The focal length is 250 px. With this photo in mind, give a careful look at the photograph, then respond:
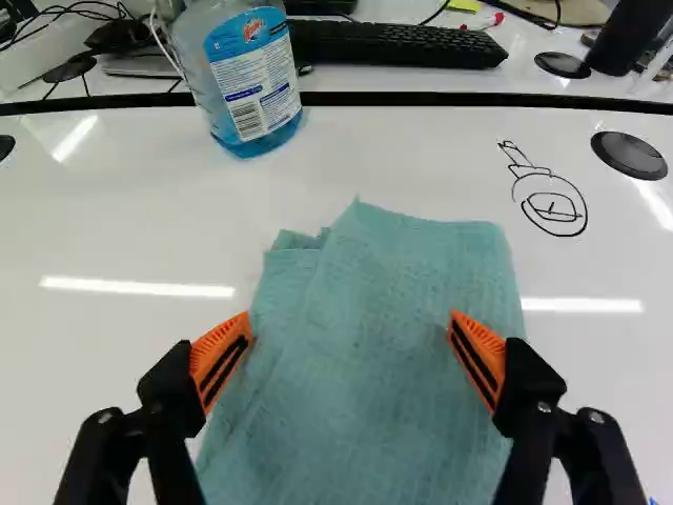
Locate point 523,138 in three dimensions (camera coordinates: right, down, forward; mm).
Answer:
(220, -153, 310)

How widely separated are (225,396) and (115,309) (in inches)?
4.52

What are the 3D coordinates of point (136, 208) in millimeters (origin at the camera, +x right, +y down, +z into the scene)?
(-204, -51, 241)

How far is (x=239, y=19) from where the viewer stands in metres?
0.201

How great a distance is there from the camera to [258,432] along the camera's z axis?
14.7 cm

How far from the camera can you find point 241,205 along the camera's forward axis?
249mm

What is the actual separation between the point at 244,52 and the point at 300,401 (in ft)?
0.925

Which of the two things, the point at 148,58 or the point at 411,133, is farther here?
the point at 148,58

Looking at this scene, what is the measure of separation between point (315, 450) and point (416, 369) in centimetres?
7.8

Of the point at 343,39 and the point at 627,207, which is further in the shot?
the point at 343,39

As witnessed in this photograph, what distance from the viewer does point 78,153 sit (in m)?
0.280

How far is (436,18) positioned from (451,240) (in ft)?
1.838

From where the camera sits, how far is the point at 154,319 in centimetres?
18.7

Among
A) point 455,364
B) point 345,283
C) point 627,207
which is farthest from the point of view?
point 627,207

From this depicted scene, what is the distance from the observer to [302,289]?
7.69 inches

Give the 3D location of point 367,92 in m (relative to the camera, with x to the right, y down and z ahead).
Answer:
(0.030, -0.242, 0.357)

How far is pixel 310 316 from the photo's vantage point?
0.599ft

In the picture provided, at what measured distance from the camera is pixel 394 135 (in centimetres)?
31.3

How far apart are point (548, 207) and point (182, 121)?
437 mm

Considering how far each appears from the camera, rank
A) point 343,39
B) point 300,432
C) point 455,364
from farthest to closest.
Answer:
point 343,39 → point 455,364 → point 300,432

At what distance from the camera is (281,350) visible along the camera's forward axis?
0.171m

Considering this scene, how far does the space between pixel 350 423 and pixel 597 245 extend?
10.56 inches

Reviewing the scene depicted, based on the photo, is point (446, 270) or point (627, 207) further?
point (627, 207)
